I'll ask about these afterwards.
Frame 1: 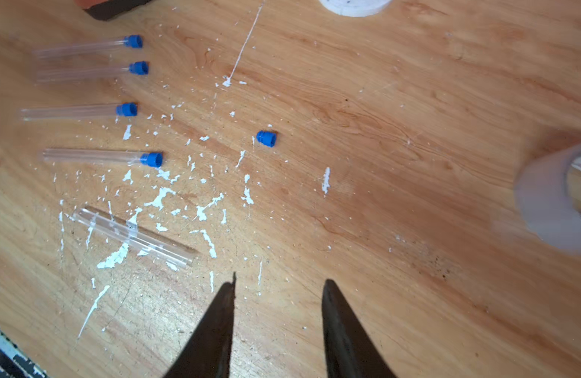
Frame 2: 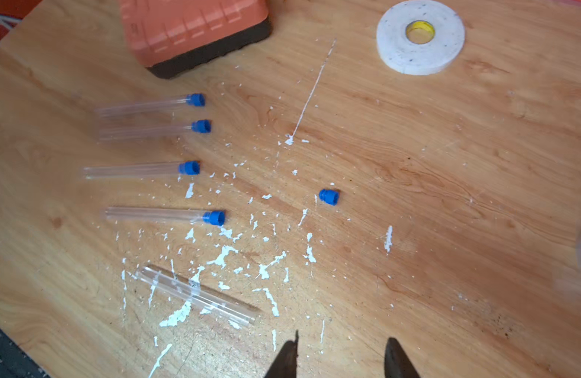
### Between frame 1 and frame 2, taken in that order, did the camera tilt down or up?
Up

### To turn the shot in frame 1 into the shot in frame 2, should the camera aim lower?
No

